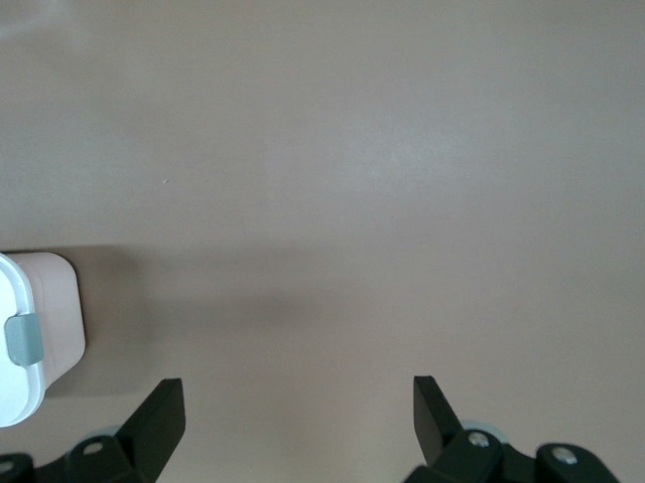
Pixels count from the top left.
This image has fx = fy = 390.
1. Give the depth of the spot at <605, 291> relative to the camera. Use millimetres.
607 mm, roughly.
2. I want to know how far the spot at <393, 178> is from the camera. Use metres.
About 0.595 m.
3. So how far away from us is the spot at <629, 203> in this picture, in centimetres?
58.8 cm from the camera.
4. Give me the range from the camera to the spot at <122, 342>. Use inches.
Looks like 25.4 in.
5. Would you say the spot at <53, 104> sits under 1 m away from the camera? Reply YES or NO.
YES
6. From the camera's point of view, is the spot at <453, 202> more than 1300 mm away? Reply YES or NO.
NO
